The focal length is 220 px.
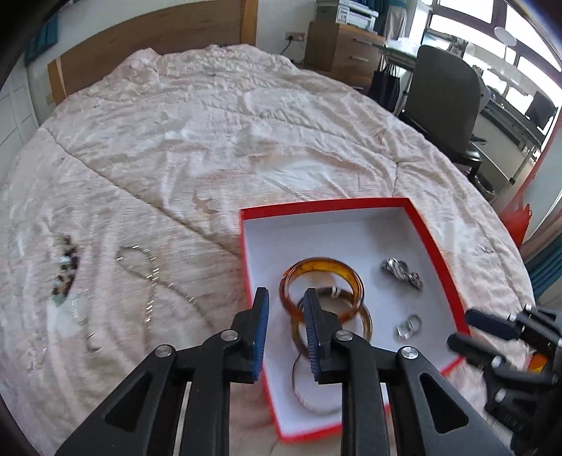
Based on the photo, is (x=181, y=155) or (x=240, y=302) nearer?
(x=240, y=302)

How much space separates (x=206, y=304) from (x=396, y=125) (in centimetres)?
54.5

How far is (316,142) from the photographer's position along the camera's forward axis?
1.130ft

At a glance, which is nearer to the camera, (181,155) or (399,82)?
(181,155)

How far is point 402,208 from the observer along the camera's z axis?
0.246 m

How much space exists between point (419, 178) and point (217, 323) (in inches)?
14.73

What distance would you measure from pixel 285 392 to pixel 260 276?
0.364 ft

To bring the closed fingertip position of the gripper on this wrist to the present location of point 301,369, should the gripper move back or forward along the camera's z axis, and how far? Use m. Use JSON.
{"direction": "forward", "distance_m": 0.029}

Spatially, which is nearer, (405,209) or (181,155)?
(405,209)

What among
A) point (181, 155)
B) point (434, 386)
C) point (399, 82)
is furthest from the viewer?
point (399, 82)

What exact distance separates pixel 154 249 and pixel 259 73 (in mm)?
832

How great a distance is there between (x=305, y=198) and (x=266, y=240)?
0.263 feet

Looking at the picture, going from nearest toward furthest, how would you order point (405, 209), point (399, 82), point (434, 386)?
point (434, 386) → point (405, 209) → point (399, 82)

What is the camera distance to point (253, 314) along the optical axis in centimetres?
9.4

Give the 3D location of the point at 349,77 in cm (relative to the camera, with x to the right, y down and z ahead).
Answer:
(48.7, -123.3, 126.0)

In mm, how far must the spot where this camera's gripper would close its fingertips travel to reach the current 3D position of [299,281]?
76

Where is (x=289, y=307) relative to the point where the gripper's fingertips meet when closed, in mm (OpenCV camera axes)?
(3, 23, 45)

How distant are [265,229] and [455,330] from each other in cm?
24.3

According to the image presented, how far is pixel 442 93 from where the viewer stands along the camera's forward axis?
2.016ft

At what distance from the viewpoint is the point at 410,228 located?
0.780 feet

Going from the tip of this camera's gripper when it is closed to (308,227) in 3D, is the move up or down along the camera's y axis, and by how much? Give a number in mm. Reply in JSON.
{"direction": "up", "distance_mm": 47}

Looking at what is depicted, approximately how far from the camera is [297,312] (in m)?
0.173

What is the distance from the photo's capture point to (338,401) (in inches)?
5.72

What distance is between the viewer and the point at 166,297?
17.4cm

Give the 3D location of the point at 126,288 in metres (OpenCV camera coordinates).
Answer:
(-0.160, 0.050, 0.171)

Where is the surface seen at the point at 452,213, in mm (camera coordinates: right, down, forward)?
(272, -41, 274)

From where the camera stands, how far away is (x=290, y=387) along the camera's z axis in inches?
5.90
